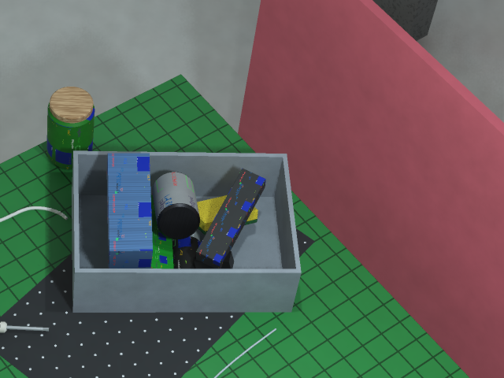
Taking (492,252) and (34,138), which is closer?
(492,252)

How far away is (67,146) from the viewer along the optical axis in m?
2.720

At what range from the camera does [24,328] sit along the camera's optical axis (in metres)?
2.541

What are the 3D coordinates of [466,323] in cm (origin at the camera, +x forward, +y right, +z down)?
(290.4, 41.3, 25.8)

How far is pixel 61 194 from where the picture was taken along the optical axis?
2.741 meters

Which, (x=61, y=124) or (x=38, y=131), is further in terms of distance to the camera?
(x=38, y=131)

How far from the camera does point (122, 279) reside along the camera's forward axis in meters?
2.521

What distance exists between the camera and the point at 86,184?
8.914 feet

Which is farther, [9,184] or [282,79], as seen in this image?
[282,79]

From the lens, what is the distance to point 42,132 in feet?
13.244

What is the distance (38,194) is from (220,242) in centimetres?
38.2

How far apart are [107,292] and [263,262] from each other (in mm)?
306

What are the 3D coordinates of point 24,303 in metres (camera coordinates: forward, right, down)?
(2.586, -0.391, 0.196)

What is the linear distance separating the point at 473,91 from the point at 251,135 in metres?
1.251

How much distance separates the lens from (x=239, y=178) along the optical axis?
2.617m

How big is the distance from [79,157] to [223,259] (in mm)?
321

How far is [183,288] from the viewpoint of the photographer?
2556mm

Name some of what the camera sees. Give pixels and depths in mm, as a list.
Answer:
- box [129, 211]: 2545 mm
